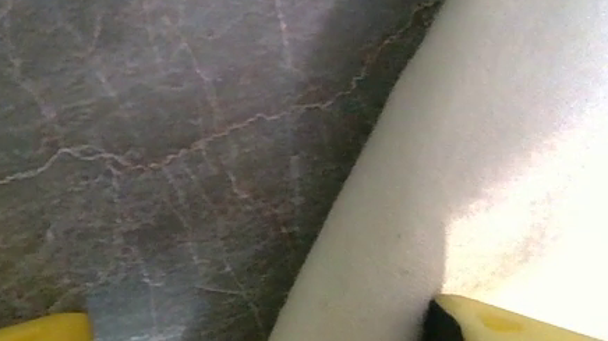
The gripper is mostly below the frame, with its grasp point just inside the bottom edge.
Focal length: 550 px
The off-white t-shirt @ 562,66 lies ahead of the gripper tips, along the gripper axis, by 25 millimeters.
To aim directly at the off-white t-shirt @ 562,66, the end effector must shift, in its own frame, up.
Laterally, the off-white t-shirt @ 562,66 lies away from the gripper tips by 55 millimeters to the right.
